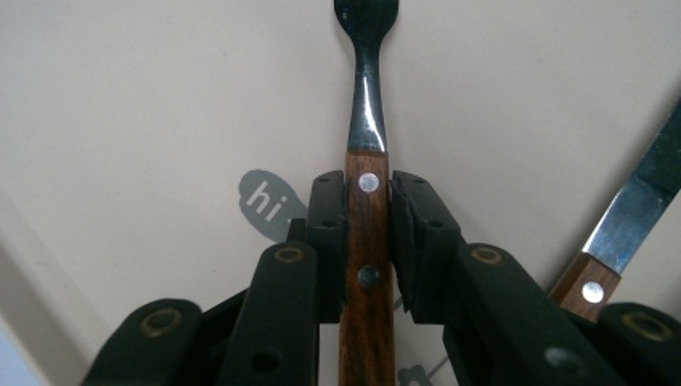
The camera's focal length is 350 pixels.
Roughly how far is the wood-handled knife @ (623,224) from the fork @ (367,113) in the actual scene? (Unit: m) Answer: 0.087 m
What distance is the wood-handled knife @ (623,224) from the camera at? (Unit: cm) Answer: 10.7 cm
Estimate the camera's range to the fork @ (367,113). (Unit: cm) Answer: 10.3 cm
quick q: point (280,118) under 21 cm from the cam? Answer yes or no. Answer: yes
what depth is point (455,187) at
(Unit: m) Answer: 0.118 m
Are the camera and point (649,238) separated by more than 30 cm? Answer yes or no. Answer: no
